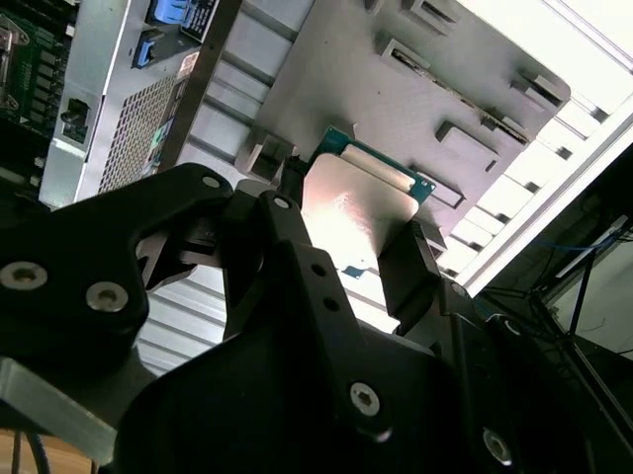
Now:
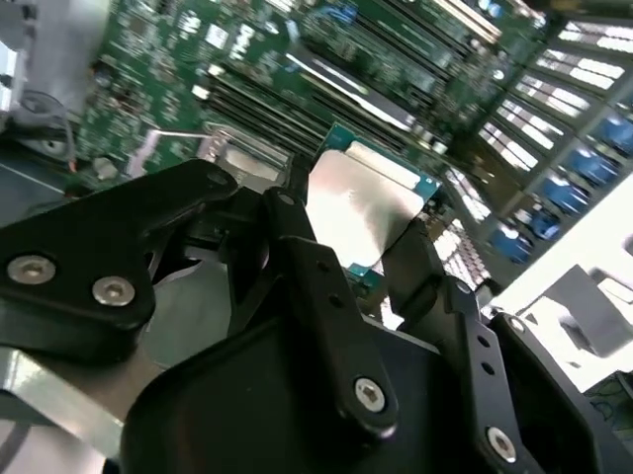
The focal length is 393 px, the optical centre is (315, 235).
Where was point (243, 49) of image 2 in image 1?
out of view
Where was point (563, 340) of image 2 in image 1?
hidden
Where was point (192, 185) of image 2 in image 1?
on the gripper
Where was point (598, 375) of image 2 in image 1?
hidden
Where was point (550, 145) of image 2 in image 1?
out of view
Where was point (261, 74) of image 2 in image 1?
out of view
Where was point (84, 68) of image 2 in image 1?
out of view
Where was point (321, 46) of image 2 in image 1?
out of view
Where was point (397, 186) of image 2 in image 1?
moved
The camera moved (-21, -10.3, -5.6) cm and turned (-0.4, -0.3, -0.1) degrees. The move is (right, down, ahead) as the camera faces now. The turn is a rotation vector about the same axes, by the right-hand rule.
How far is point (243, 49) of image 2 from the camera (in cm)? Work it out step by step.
Same point in image 1: out of view, so can't triangulate
Estimated depth ≈ 29.2 cm
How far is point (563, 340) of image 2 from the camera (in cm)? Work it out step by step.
Same point in image 1: hidden, so can't triangulate
Estimated depth ≈ 47.2 cm
